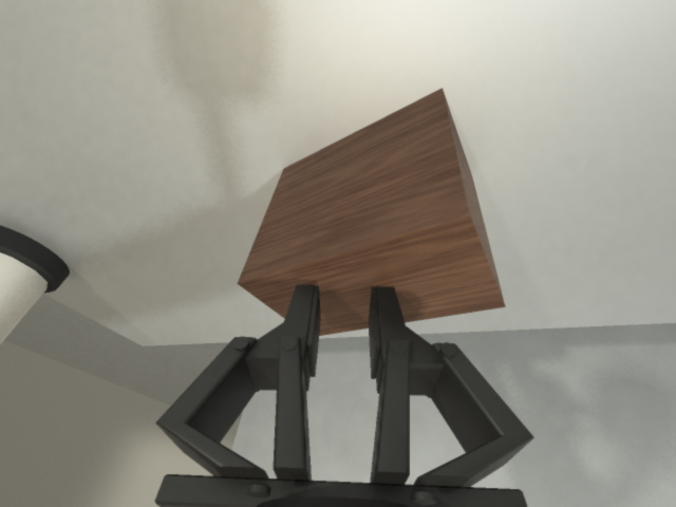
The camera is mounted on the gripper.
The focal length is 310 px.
The block at x=378, y=225 is how far from the camera?
[A] 104 millimeters [B] 202 millimeters [C] 393 millimeters
A
Which lies at the greater depth: the point at x=258, y=428 or the point at x=503, y=60?
[A] the point at x=503, y=60 [B] the point at x=258, y=428
B
Under 1100 millimeters from the camera, the point at x=329, y=409?
[A] No [B] Yes
B
what depth is the point at x=202, y=326 at
[A] 385 millimeters [B] 773 millimeters
A
How far away does the point at x=498, y=50 sit from the point where this was shot?
[A] 254 millimeters [B] 126 millimeters
B
Depth estimate for the point at x=339, y=42, please.
[A] 93 millimeters [B] 131 millimeters [C] 66 millimeters [D] 184 millimeters
B
Could you estimate how far the point at x=552, y=33 is from the camera?
[A] 85 millimeters [B] 119 millimeters [C] 61 millimeters
B
